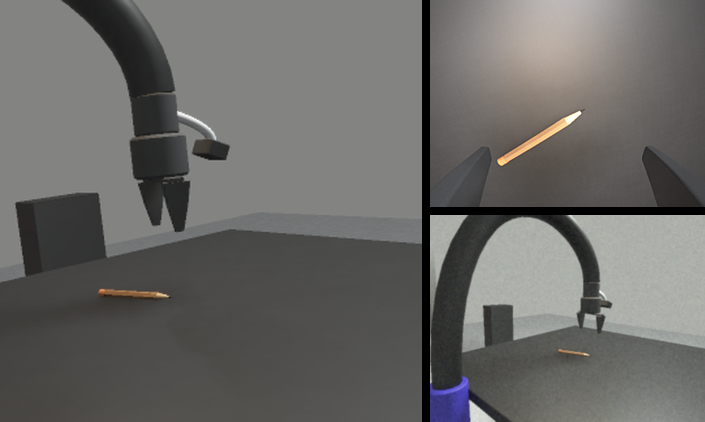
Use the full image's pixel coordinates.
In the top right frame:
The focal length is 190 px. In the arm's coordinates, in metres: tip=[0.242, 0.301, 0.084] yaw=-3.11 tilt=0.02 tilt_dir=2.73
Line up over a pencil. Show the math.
Pencil: pixel (538, 138)
Going straight down, the gripper lands at: (561, 97)
Gap right in the picture: about -0.025 m
Gap up in the picture: about -0.046 m
Picture right, in the arm's axes = (cos(yaw), sin(yaw)) = (cos(-3.11), sin(-3.11)) = (-1.000, -0.032)
Picture up, in the arm's axes = (-sin(yaw), cos(yaw)) = (0.032, -1.000)
Move = gap right * picture right + gap up * picture up = -0.025 * (-1.000, -0.032) + (-0.046) * (0.032, -1.000) = (0.024, 0.047) m
New position = tip + move = (0.242, 0.301) + (0.024, 0.047) = (0.266, 0.348) m
Distance to move = sqrt(0.024^2 + 0.047^2) = 0.053 m
Lined up to begin with (within 0.02 m)? 0.053 >= 0.02, so no
